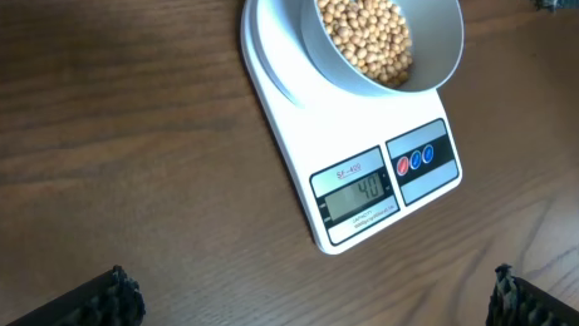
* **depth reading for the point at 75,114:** 26.3 cm
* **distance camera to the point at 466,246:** 36.3 cm
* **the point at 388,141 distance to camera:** 32.1 cm
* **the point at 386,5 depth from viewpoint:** 31.2 cm
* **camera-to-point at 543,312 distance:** 8.0 cm
